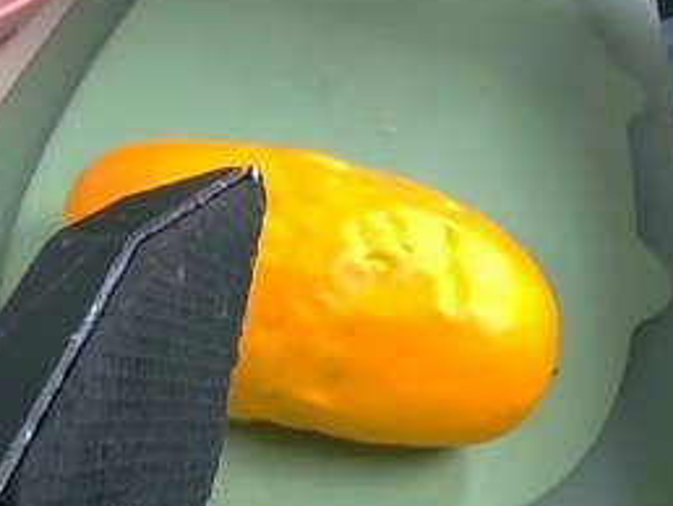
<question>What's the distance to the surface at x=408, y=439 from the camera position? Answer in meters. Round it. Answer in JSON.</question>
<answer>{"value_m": 0.21}</answer>
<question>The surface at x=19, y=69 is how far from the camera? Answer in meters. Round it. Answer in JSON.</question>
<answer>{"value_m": 0.30}</answer>
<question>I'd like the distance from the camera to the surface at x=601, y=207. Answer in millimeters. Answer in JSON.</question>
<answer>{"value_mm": 303}</answer>
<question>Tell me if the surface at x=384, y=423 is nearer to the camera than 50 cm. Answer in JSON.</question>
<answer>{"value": true}</answer>
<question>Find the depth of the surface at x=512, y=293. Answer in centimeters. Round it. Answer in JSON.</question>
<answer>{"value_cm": 21}</answer>
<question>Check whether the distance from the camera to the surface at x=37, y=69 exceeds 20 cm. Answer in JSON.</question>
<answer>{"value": true}</answer>
